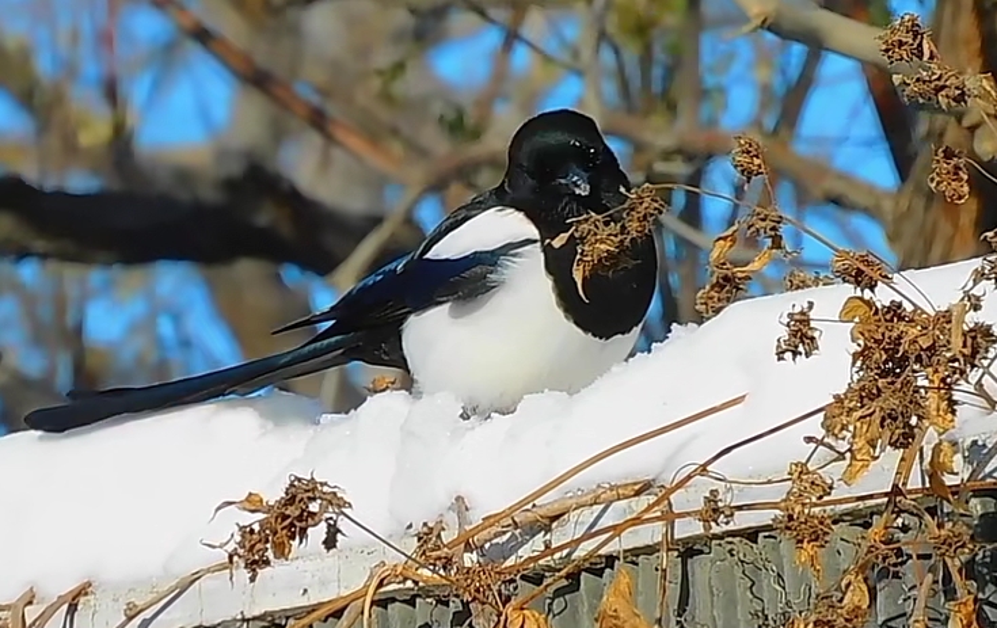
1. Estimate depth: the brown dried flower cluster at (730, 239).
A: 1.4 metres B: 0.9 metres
A
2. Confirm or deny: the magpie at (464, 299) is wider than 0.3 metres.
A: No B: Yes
A
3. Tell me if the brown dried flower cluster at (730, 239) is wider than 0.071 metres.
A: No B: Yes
A
